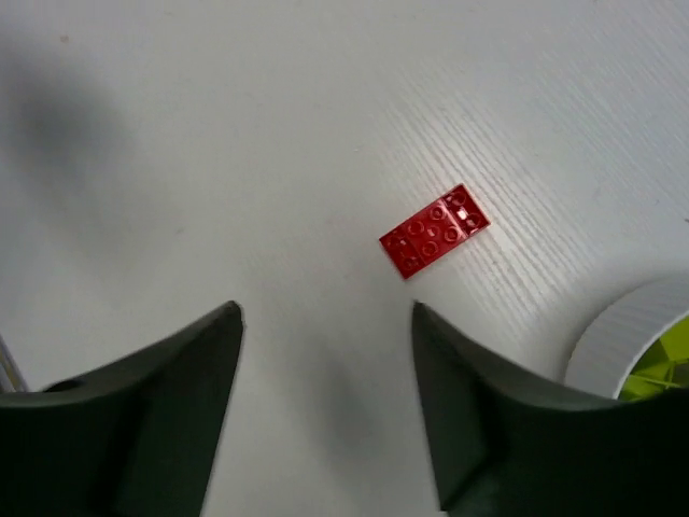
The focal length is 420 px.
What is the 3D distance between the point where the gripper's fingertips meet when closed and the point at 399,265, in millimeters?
130

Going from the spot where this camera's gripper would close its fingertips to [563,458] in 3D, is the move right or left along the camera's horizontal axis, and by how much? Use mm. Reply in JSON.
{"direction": "right", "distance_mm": 34}

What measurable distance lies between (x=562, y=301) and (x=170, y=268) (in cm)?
28.4

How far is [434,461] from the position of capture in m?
0.115

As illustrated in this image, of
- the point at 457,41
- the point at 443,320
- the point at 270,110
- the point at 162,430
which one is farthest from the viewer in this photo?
the point at 270,110

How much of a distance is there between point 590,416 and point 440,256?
0.729 feet

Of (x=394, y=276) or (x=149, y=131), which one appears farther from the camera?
(x=149, y=131)

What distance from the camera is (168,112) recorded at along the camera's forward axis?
331mm

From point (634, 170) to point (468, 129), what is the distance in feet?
0.339

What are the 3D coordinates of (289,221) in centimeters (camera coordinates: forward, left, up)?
(30.8, 4.1, 3.2)

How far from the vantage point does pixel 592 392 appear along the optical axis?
0.192m

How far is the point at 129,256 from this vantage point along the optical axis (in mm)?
341

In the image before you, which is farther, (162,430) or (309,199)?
(309,199)

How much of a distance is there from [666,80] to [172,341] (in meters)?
0.308

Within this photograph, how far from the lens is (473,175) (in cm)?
27.8

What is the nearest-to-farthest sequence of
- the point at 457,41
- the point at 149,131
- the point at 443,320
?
the point at 443,320 → the point at 457,41 → the point at 149,131

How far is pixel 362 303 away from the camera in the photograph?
29.6 centimetres

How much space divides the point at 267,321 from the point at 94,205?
0.181 m

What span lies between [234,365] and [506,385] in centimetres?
8.9

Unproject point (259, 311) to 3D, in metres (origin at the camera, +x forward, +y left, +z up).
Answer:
(0.314, 0.063, -0.035)

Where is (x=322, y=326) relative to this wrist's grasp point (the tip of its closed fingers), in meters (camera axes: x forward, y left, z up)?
(0.154, 0.010, -0.028)

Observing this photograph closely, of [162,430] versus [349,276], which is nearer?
[162,430]

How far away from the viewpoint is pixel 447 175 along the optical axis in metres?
0.282

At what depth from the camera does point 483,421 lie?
0.244 ft

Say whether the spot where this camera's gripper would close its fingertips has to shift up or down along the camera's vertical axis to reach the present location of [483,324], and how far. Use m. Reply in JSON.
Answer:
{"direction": "down", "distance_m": 0.023}

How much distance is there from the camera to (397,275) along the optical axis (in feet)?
0.952

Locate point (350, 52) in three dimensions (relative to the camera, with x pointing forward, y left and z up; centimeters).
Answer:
(29.7, -0.4, 15.0)
